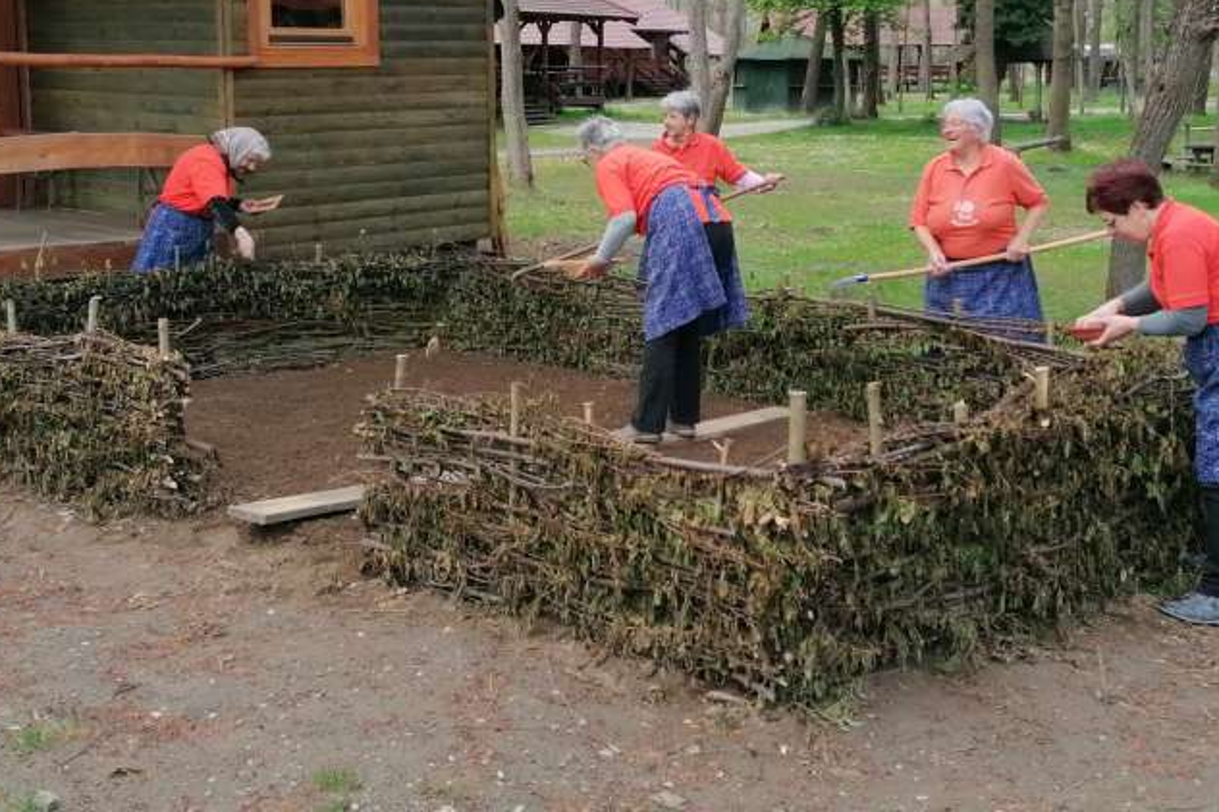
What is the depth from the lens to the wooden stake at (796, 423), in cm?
461.3
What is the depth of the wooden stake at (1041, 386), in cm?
519.1
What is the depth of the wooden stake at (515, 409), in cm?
520.3
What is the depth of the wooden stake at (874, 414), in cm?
474.2
